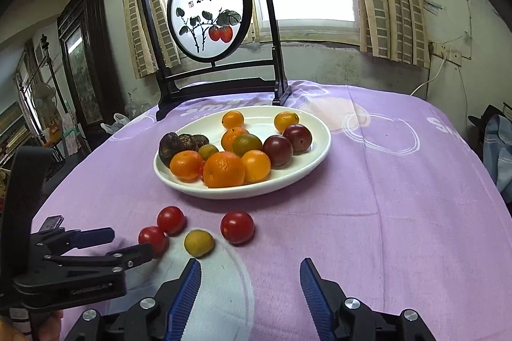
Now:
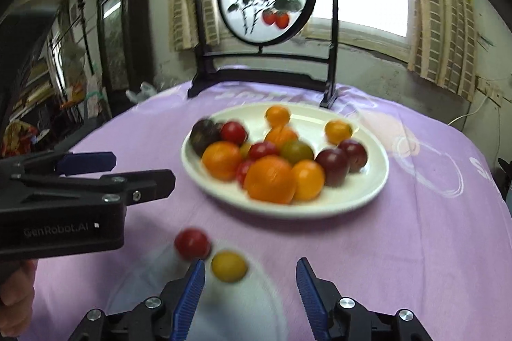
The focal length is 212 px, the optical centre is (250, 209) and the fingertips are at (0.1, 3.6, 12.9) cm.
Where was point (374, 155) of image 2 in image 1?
[318, 133]
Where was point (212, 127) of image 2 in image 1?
[175, 139]
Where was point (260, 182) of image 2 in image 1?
[214, 173]
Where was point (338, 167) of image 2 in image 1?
[282, 149]
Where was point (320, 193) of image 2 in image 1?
[270, 173]
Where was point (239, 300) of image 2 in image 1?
[210, 270]
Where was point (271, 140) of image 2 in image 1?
[226, 140]
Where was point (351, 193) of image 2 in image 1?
[299, 168]
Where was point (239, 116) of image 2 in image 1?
[199, 126]
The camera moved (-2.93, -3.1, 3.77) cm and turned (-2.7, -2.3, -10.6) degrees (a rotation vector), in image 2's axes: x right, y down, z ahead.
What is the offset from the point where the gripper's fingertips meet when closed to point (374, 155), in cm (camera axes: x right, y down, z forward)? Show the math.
Match in image 1: (318, 133)
Lens distortion: too large to triangulate
Estimated depth ≈ 23.5 cm
Right of the camera ≈ 16.1 cm
Down from the camera ≈ -6.9 cm
From the fingertips = (right, down, depth) − fingertips = (16.1, -6.9, 23.5) − (0.1, 3.6, 12.9) = (16.0, -10.5, 10.6) cm
Would closing now pinch that exact spot? no
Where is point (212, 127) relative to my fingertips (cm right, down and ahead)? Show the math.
Match in image 1: (175, 139)
Lens distortion: too large to triangulate
Estimated depth ≈ 22.8 cm
Right of the camera ≈ -4.5 cm
Down from the camera ≈ -9.5 cm
From the fingertips = (right, down, depth) − fingertips = (-4.5, -9.5, 22.8) − (0.1, 3.6, 12.9) = (-4.6, -13.1, 9.9) cm
Would closing now pinch that exact spot? no
